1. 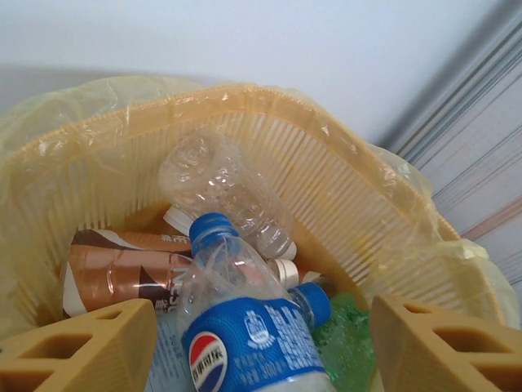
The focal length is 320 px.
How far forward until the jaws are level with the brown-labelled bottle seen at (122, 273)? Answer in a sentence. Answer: Moving straight along its axis, the tool tip reaches the level of the brown-labelled bottle seen at (122, 273) after 82 millimetres.
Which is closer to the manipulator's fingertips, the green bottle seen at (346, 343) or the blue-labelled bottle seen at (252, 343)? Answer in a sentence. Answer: Of the green bottle seen at (346, 343) and the blue-labelled bottle seen at (252, 343), the one closer to the gripper's fingertips is the blue-labelled bottle.
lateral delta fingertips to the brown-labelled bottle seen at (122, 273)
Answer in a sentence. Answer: Centering the tool tip on the brown-labelled bottle seen at (122, 273) calls for a sideways translation of 84 millimetres left.
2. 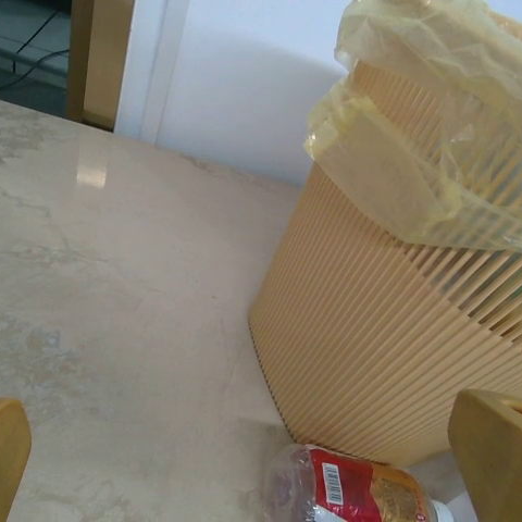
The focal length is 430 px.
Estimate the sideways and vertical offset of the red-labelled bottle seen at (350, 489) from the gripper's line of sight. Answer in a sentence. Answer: Aiming the tool tip at the red-labelled bottle seen at (350, 489) without moving forward requires 76 millimetres right and 183 millimetres down.
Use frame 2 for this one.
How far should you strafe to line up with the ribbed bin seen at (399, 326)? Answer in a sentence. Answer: Measured sideways from the fingers, the position of the ribbed bin seen at (399, 326) is 93 millimetres right.
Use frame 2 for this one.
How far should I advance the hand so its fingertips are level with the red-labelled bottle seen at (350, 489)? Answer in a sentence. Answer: Depth-wise, along the approach, the red-labelled bottle seen at (350, 489) lies in front of the fingers by 110 millimetres.
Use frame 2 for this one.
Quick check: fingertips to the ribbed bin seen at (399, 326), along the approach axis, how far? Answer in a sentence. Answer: Only counting the approach direction, the ribbed bin seen at (399, 326) is forward of the fingertip plane by 128 millimetres.
